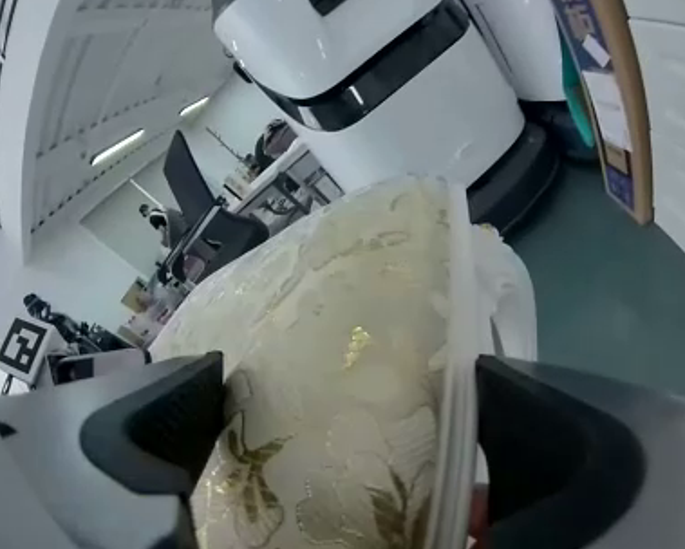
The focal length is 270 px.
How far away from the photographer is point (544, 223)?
713 mm

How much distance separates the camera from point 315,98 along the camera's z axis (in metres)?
0.540

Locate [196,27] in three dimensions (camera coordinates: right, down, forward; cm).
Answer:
(-220.3, -350.8, 271.3)

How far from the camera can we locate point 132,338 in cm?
382.5

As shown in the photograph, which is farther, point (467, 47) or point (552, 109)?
point (552, 109)

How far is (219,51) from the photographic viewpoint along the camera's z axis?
13.397 feet

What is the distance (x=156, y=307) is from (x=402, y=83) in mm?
4886

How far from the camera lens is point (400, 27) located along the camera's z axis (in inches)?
17.62

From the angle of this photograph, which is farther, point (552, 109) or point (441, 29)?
point (552, 109)

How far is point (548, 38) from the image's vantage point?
0.432 m

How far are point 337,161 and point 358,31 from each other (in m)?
0.325

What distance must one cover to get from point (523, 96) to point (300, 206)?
1.529 m

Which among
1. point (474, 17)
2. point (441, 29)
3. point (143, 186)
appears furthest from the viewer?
point (143, 186)

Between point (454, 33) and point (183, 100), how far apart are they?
21.092 ft

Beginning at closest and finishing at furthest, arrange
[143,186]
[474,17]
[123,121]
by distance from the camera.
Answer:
[474,17] → [123,121] → [143,186]

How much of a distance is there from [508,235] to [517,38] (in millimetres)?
592

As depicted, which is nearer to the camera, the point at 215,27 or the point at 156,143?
the point at 215,27

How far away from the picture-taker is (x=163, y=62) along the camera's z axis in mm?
2937

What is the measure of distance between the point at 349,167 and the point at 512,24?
625 millimetres

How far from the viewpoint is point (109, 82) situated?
2.287 metres

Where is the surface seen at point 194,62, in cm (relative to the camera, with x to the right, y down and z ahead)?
(-278.7, -379.1, 371.3)

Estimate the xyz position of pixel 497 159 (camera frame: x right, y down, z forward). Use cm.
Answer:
(43.9, -31.0, 65.5)

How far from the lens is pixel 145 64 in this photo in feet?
8.522
